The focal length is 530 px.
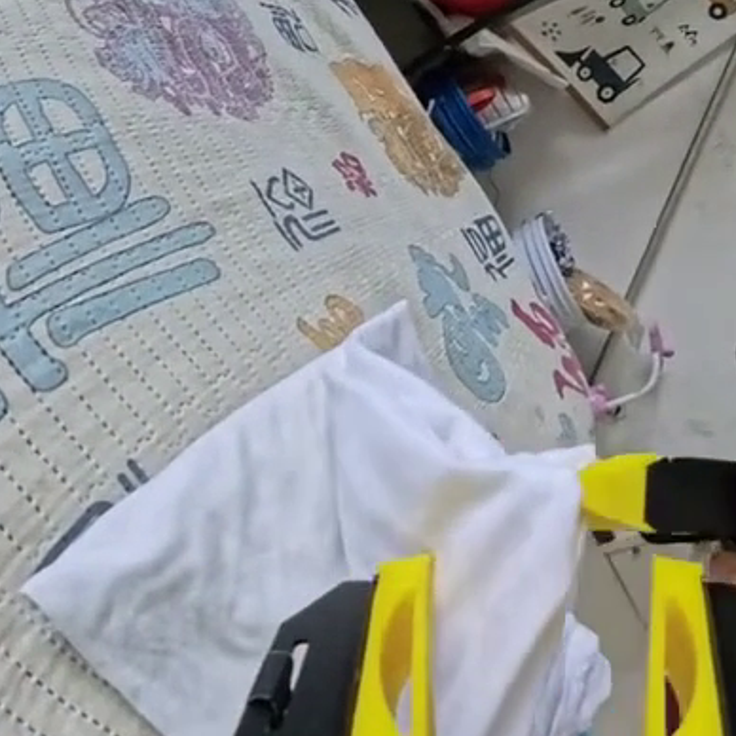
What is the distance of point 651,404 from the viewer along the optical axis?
6.101 feet

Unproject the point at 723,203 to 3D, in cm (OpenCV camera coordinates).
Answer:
(108.6, -62.3, 149.4)

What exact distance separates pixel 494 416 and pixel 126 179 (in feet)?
1.17

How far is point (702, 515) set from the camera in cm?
15.4

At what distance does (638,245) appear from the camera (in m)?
1.65

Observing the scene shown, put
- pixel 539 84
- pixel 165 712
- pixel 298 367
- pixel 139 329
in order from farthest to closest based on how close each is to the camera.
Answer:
pixel 539 84 → pixel 298 367 → pixel 139 329 → pixel 165 712

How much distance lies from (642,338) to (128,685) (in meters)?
1.74

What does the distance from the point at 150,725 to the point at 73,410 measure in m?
0.12

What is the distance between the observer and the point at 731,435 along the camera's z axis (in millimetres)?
1772

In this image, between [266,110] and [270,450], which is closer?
[270,450]

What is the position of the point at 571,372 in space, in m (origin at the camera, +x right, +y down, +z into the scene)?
(0.288, -0.002, 0.736)

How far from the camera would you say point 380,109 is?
57.2 centimetres

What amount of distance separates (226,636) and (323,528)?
74 mm

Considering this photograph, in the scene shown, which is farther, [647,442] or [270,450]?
[647,442]

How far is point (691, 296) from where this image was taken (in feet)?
5.40

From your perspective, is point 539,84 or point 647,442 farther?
point 647,442

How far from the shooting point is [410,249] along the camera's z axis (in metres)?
0.50

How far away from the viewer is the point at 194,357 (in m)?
0.26

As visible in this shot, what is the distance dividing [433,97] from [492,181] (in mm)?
422

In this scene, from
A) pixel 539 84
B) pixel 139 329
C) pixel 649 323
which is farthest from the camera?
pixel 649 323

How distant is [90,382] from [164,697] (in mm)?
124

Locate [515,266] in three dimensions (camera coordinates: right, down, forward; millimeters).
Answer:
(189, -142, 712)

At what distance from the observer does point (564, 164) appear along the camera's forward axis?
164.5 centimetres
